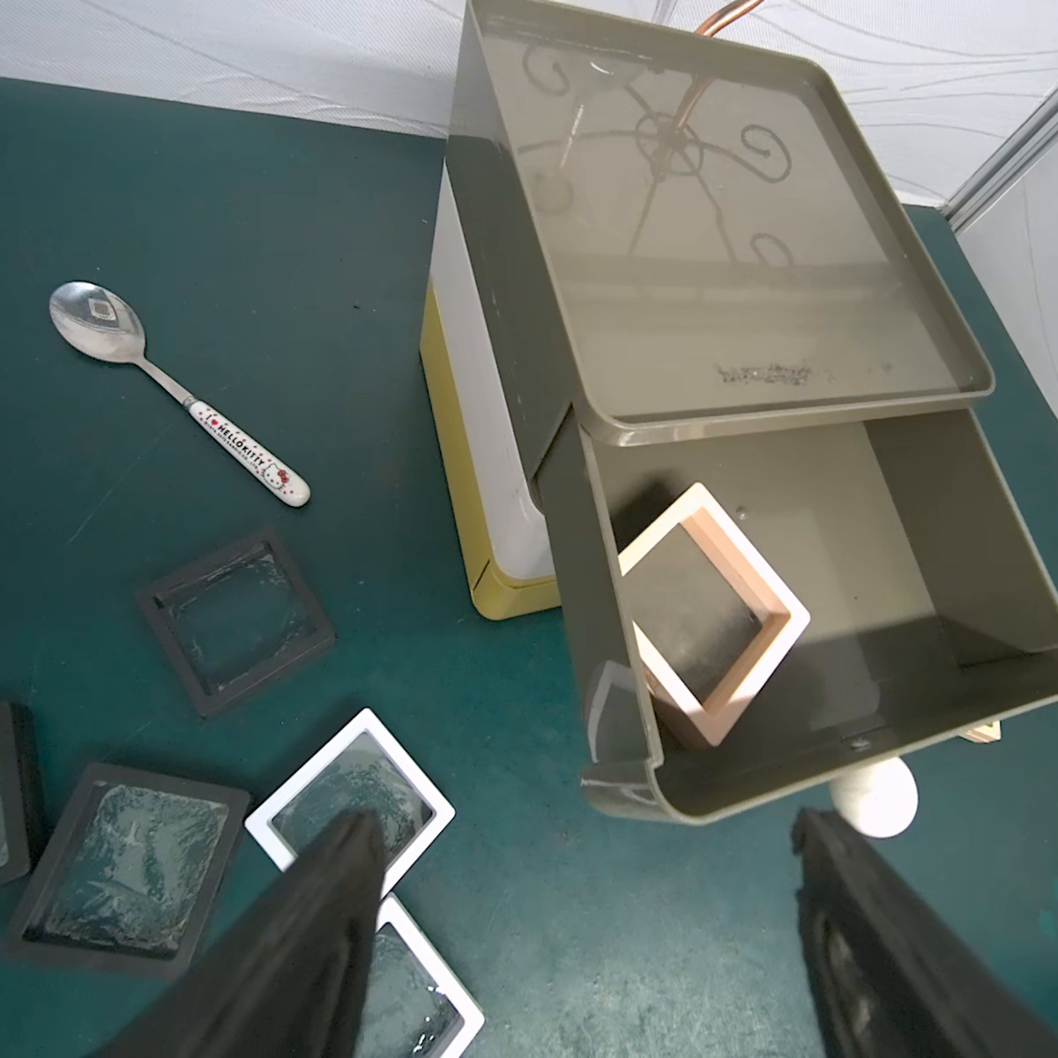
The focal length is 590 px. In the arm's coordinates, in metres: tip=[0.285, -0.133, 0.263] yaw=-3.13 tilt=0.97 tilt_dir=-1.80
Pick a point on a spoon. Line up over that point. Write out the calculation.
Spoon: pixel (97, 321)
Where the gripper would land: (435, 837)
Error right in the picture ≈ -0.215 m
Error up in the picture ≈ 0.242 m
Picture right, in the arm's axes = (cos(yaw), sin(yaw)) = (cos(-3.13), sin(-3.13)) = (-1.000, -0.012)
Picture up, in the arm's axes = (-sin(yaw), cos(yaw)) = (0.012, -1.000)
Move = error right × picture right + error up × picture up = -0.215 × (-1.000, -0.012) + 0.242 × (0.012, -1.000) = (0.218, -0.239) m
Target = tip + move = (0.285, -0.133) + (0.218, -0.239) = (0.503, -0.372) m
Distance to move = √(0.218² + (-0.239)²) = 0.323 m
Lined up before the move (within 0.02 m)? 0.323 ≥ 0.02, so no
